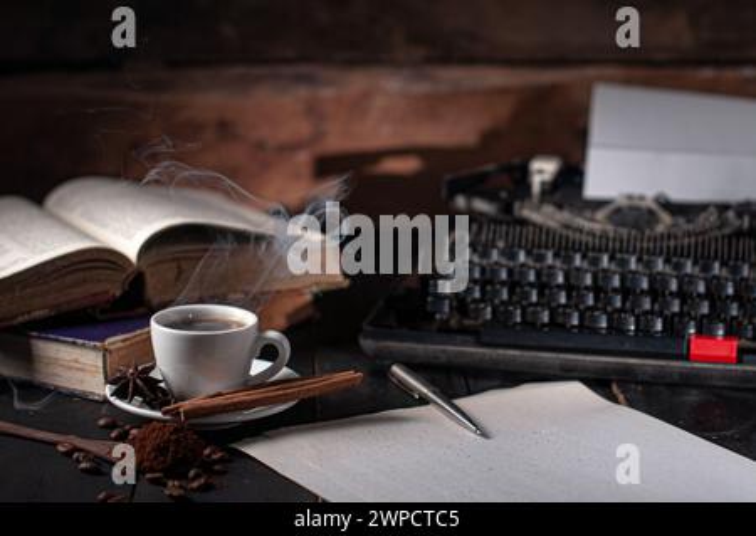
Tip to tip, the cinnamon stick at (264, 395) measures about 0.122 m.
Judging true size, the larger of the white coffee cup at (212, 348) and the white saucer at (212, 419) is the white saucer.
To grasp the white coffee cup at (212, 348), the gripper must open about 0.054 m.
